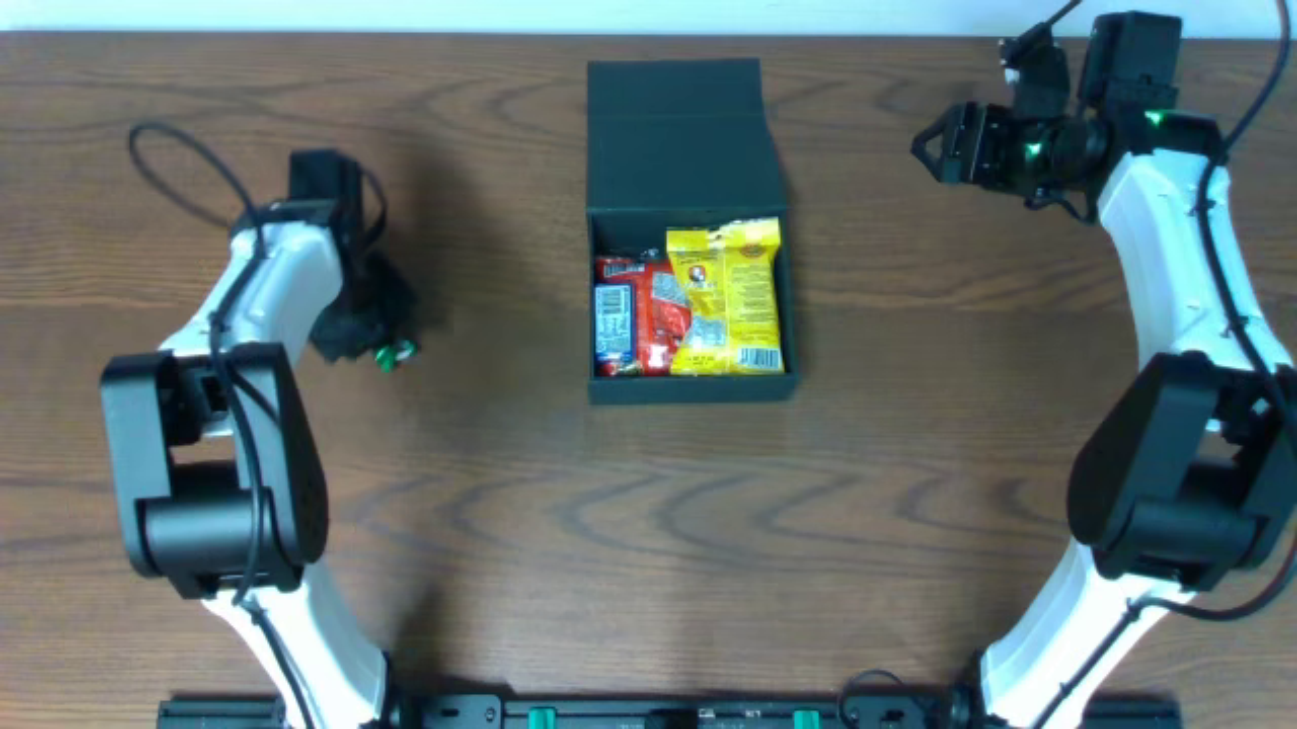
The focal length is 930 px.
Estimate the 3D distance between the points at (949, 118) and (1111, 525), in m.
0.409
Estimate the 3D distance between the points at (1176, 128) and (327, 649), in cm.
64.9
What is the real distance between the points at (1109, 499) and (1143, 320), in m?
0.116
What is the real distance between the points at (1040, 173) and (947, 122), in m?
0.101
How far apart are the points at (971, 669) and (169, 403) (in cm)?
59.5
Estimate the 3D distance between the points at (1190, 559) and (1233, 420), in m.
0.081
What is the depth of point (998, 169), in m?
0.770
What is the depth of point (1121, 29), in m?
0.665
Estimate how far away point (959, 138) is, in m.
0.772
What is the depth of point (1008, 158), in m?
0.757
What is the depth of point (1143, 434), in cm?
47.9
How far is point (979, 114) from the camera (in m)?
0.757
